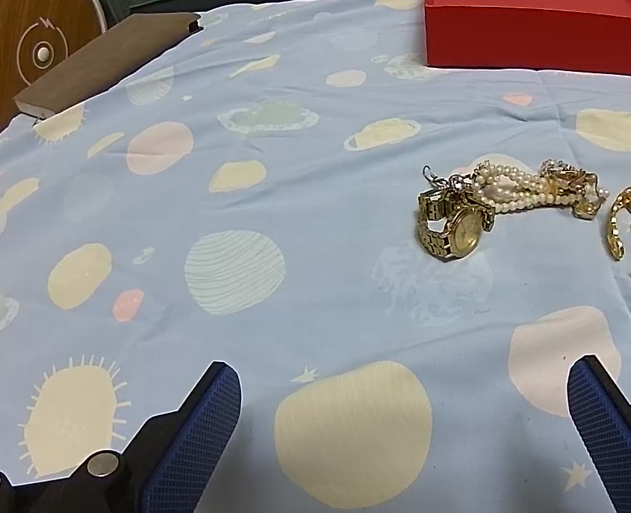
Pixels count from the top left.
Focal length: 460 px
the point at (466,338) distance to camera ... 16.7 cm
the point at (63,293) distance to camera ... 23.1 cm
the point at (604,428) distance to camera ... 8.1 cm
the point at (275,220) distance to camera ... 23.2 cm
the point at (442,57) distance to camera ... 30.2 cm
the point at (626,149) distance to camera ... 21.6 cm
